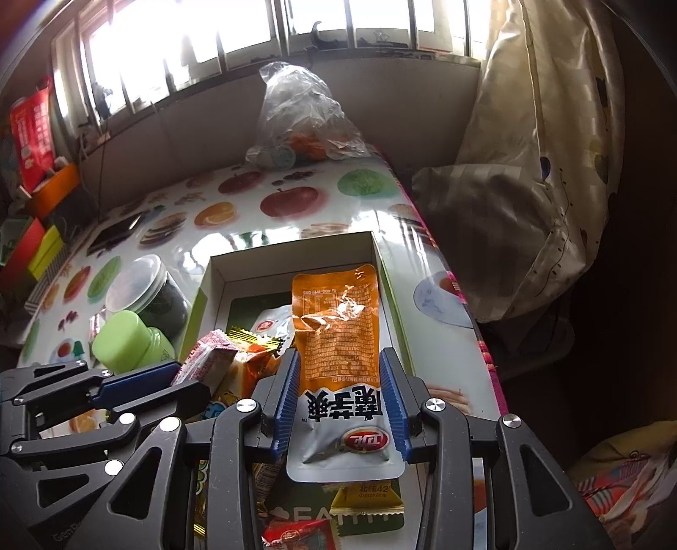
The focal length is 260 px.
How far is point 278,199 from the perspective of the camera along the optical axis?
0.35 m

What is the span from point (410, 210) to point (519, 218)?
272mm

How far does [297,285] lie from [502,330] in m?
0.47

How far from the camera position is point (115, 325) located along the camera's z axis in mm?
140

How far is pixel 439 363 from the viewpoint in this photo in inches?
6.49

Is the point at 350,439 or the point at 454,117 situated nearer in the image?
the point at 350,439

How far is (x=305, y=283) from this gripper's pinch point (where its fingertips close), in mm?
56

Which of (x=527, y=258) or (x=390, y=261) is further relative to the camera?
(x=527, y=258)

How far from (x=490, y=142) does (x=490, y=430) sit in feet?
1.96

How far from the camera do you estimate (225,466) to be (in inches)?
2.02

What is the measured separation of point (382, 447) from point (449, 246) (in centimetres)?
47.7

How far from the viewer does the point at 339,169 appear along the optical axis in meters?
0.39

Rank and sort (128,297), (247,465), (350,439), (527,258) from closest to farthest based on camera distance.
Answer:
1. (247,465)
2. (350,439)
3. (128,297)
4. (527,258)

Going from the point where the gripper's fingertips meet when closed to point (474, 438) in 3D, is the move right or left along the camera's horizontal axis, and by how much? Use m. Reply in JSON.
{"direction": "right", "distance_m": 0.042}

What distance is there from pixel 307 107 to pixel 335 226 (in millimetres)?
220

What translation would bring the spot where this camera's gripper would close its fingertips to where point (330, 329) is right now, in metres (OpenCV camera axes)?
(-0.005, -0.014, 0.009)

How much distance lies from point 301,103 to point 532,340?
65.1 cm

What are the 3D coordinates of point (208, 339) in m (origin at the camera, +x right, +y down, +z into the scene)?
(-0.072, 0.028, 0.132)

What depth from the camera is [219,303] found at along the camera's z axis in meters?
0.22

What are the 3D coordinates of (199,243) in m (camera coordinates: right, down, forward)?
(-0.180, -0.059, 0.303)

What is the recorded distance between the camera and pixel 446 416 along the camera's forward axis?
70 millimetres

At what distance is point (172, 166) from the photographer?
500 mm

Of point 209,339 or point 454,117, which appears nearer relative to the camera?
point 209,339

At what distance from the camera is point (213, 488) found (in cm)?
4.4

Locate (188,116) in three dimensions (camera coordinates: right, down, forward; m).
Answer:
(-0.339, -0.394, 0.429)

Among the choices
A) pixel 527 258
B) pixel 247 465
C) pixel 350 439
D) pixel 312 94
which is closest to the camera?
pixel 247 465

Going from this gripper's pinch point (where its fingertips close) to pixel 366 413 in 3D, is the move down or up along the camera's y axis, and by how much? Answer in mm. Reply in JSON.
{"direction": "down", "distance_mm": 20}
